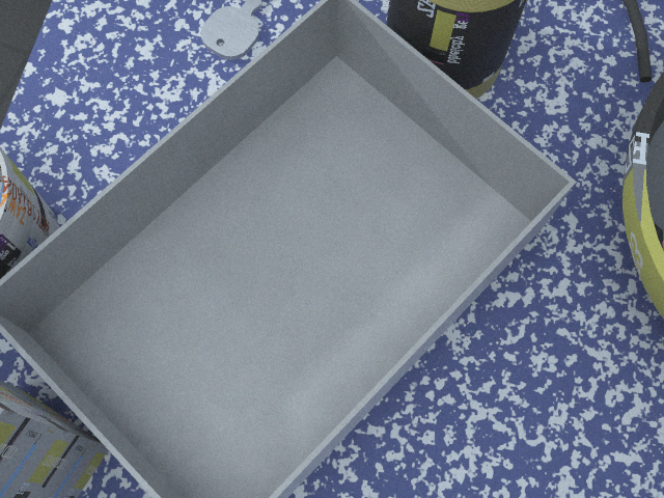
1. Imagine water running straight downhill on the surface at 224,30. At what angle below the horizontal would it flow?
approx. 0 degrees
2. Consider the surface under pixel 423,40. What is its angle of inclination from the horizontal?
approx. 90 degrees
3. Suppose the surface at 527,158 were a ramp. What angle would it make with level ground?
approx. 90 degrees
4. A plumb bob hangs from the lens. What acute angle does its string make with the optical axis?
approx. 19 degrees
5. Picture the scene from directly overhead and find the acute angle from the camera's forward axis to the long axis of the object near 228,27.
approx. 33 degrees
